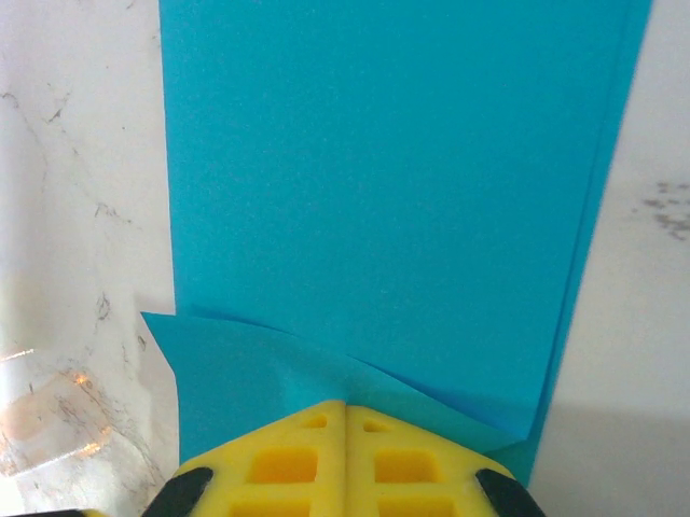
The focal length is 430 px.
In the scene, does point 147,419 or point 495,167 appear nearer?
point 495,167

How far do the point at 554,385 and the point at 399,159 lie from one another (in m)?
0.045

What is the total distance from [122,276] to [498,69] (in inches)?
5.16

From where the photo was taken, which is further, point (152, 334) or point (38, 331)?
point (38, 331)

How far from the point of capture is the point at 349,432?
0.076 metres

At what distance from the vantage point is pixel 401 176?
7.6 centimetres

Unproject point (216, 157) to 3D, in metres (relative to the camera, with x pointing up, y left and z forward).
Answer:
(0.026, 0.031, 0.103)

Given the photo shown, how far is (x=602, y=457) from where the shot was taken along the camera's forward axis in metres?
0.064

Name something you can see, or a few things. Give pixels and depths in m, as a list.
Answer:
- folded turquoise-blue paper sheet [377, 194]: 0.080 m

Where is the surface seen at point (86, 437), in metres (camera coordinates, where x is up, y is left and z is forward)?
(-0.080, 0.117, 0.191)

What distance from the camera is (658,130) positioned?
0.175ft

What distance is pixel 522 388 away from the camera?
69mm

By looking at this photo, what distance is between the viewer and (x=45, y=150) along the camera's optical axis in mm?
160

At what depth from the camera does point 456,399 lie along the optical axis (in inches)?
3.01

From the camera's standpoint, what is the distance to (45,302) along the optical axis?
7.47 inches

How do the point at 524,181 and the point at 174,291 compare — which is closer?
the point at 524,181

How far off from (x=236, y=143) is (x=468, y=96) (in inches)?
2.17
